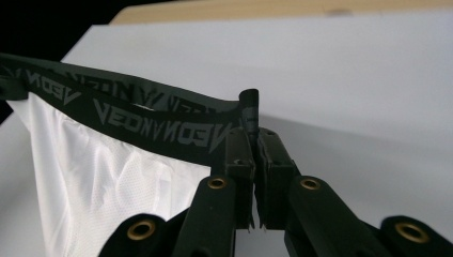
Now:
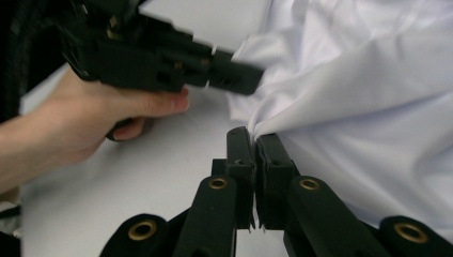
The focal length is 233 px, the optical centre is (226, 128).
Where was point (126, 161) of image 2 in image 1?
[27, 229]
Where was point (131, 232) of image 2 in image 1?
on the gripper
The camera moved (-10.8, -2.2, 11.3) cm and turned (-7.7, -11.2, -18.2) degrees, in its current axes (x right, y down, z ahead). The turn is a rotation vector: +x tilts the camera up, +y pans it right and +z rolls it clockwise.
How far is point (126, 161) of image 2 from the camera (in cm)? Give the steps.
In image 1: (27, 229)
Lens distortion: small
Corrected for the turn = (27, 229) rotated by (7.7, 11.2, 18.2) degrees = (86, 134)
Parallax in x = 86 - 126 = -40 px
Pixels from centre = 86 - 226 = -140 px
Depth = (focal length × move right - pixels from centre × move ahead) / parallax = (233 × (-10.8) - (-140) × 11.3) / (-40) = (-2516.4 - (-1582)) / (-40) = -934.4 / (-40) = 23.4 cm
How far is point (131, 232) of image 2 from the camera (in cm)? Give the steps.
In image 1: it moves with the camera, so can't triangulate
Estimated depth ≈ 5.5 cm
